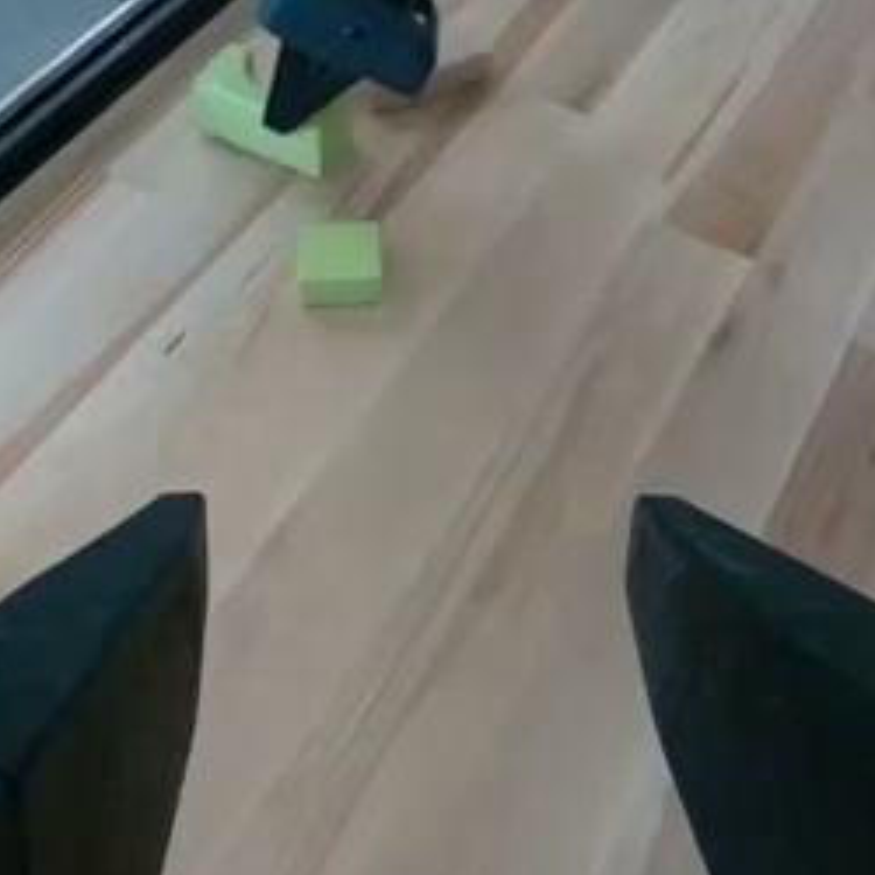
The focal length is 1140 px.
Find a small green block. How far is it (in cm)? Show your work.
Position in the image: (337, 246)
Edge pixels: (295, 264), (383, 264)
Apparent size = 383 - 295 = 88 px
Actual size ≈ 3.3 cm
Distance = focal length * actual size / apparent size = 1140 * 3.3 / 88 = 42.8 cm
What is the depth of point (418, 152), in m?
0.489
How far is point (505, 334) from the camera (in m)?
0.426
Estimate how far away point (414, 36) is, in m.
0.393
